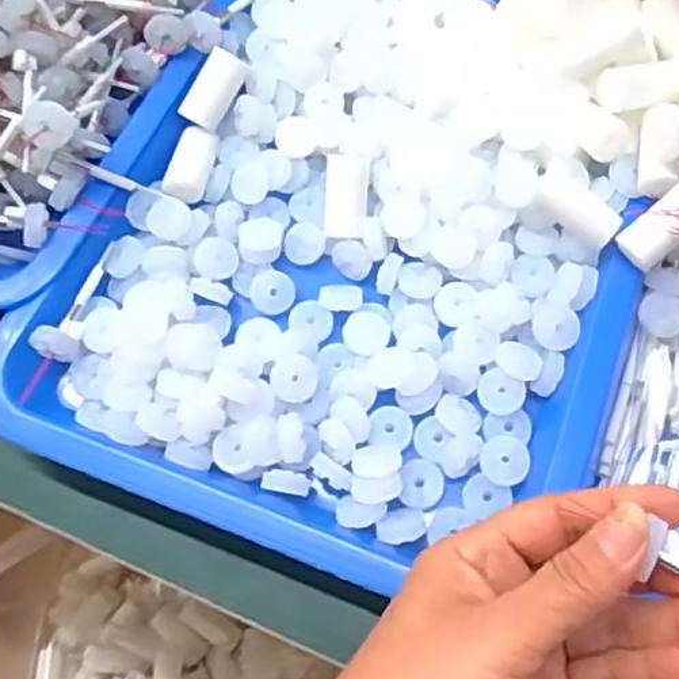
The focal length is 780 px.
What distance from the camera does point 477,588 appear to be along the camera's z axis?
24.5 centimetres

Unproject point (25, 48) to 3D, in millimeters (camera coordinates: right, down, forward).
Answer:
(-144, -135, 363)

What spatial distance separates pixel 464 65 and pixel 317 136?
0.273 feet

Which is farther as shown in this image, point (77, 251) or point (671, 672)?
point (77, 251)

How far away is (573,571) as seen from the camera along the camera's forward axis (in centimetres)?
23.3

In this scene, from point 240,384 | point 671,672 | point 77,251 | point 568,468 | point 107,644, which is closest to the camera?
point 671,672

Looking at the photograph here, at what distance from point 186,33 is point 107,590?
45.7 cm

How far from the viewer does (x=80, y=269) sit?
0.38m

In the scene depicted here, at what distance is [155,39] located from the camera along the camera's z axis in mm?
395

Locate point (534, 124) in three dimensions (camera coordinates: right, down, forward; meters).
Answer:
(0.094, -0.104, 0.362)

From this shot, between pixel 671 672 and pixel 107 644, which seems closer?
pixel 671 672

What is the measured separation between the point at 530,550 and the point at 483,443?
0.274ft

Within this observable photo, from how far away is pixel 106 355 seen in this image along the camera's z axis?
0.36m

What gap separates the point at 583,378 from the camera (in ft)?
1.05

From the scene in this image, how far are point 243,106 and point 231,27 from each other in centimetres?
5.1

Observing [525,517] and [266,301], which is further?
[266,301]

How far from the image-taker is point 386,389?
13.82 inches

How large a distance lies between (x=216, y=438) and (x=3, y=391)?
9.2 cm

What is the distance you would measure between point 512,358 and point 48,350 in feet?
0.68

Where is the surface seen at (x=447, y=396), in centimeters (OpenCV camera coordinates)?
(4.8, 2.5, 34.4)

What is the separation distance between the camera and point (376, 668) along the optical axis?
230 mm

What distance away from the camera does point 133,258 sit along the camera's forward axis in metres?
0.39

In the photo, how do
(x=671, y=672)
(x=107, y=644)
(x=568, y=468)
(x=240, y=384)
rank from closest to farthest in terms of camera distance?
(x=671, y=672)
(x=568, y=468)
(x=240, y=384)
(x=107, y=644)
